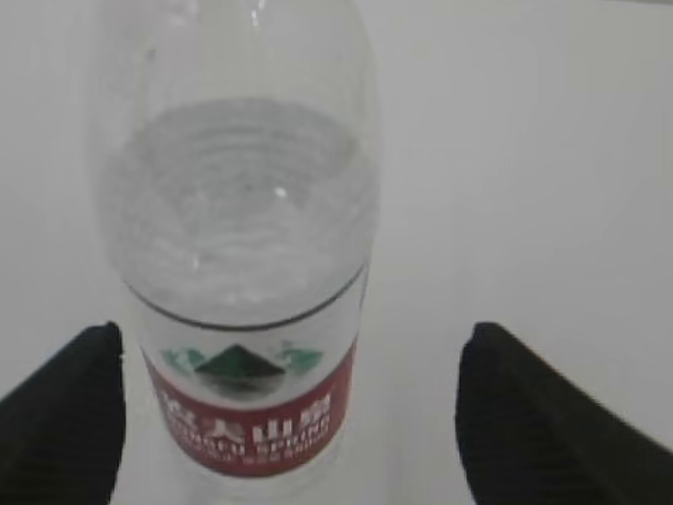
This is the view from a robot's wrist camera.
Q1. What's farther from the viewpoint: point (x=2, y=26) or the bottle near (x=241, y=244)?
A1. Point (x=2, y=26) lies farther out.

Q2. quick q: point (x=521, y=166) under 70 cm from the cam? Write 1 for yes and 0 for no.
A2. 1

Q3. Depth estimate for point (x=300, y=351), please.
A3. It's about 16.3 cm away.

